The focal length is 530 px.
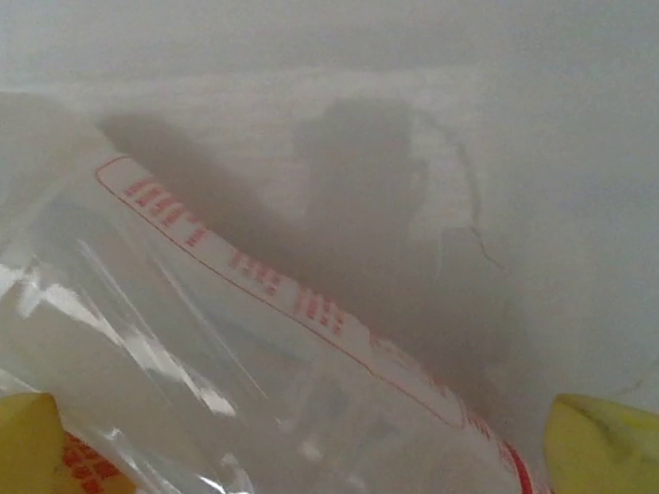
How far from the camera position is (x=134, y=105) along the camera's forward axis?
128 millimetres

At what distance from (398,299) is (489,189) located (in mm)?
35

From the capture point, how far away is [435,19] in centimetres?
12.2

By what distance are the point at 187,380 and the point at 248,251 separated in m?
0.051

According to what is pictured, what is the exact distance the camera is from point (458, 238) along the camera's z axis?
0.132 meters

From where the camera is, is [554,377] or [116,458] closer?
[116,458]

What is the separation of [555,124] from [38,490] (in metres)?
0.129

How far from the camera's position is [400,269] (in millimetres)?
134

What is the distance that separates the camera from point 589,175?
0.128 m

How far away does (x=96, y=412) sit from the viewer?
9.0 centimetres

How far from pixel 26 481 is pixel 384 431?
0.060m

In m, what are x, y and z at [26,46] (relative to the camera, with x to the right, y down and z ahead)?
(-0.076, -0.050, 0.126)

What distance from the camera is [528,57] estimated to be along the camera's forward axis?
0.405ft

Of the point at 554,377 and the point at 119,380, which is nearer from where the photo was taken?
the point at 119,380

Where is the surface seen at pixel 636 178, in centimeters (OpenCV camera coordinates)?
(7.2, -1.6, 12.8)

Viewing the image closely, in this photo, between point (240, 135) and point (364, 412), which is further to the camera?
point (240, 135)

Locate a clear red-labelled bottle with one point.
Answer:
(205, 365)

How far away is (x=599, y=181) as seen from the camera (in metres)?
0.128
